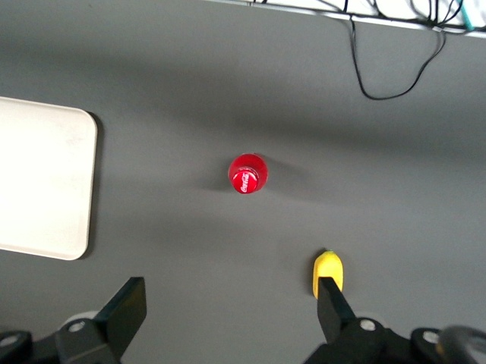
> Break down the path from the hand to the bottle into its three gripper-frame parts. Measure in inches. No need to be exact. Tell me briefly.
You'd move 0 inches right, 2 inches up and 7 inches forward.
